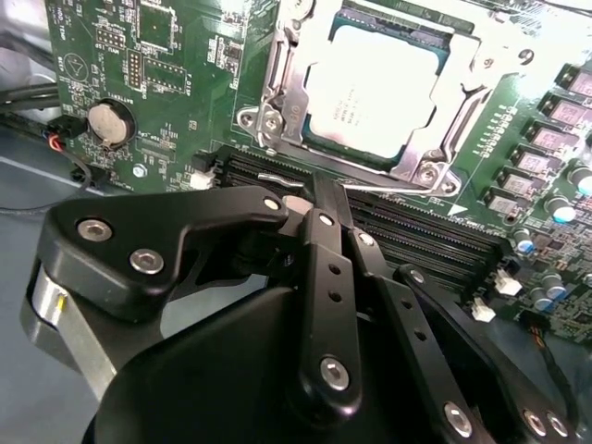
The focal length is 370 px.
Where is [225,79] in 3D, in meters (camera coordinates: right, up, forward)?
(-0.030, 0.060, 0.157)

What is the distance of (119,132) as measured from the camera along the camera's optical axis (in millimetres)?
178

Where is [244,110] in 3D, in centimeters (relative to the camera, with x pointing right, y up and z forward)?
(-2.2, 4.8, 16.3)

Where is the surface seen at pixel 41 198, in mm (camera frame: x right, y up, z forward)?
(-132, 11, 188)

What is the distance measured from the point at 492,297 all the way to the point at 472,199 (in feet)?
0.159

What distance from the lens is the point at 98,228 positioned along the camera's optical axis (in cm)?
7.4

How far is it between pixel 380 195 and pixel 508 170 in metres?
0.053

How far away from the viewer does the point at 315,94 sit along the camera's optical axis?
14.5cm

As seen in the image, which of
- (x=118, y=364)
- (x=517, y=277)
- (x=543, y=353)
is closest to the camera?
(x=118, y=364)

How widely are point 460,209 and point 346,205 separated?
6.1 cm

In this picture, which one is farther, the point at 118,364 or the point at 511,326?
the point at 511,326

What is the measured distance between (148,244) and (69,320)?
2.0 cm

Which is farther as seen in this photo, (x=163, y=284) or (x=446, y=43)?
(x=446, y=43)

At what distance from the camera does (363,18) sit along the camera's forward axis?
0.419 ft

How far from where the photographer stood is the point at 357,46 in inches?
5.19

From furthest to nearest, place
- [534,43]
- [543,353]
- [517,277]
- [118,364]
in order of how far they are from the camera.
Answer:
[543,353], [517,277], [534,43], [118,364]

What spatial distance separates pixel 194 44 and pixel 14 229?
0.389 ft

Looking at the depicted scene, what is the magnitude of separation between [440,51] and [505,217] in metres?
0.082

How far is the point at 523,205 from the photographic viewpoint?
0.521 feet

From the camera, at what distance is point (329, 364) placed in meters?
0.066

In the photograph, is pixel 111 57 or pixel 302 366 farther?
pixel 111 57

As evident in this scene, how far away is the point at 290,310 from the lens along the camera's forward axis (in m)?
0.085

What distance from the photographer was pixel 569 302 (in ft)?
0.599
